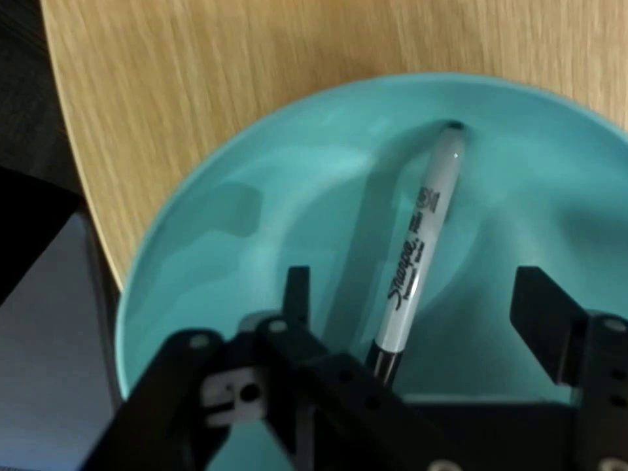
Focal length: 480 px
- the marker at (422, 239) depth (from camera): 6.7 in
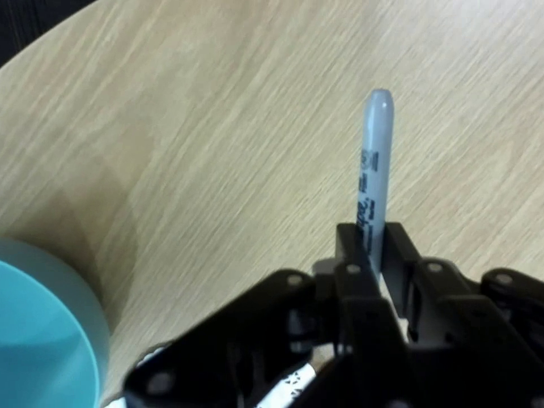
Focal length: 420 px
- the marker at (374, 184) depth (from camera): 6.1 in
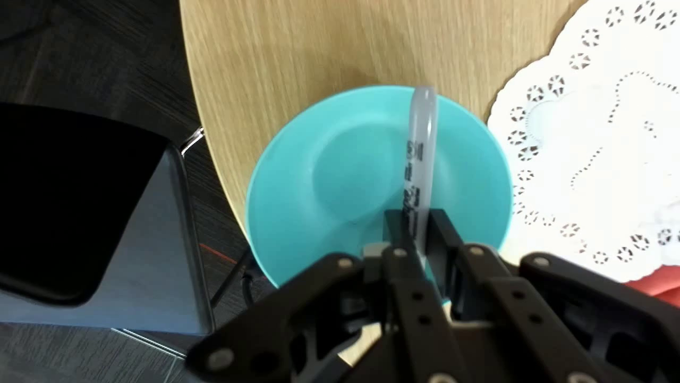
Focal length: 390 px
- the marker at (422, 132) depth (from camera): 6.0 in
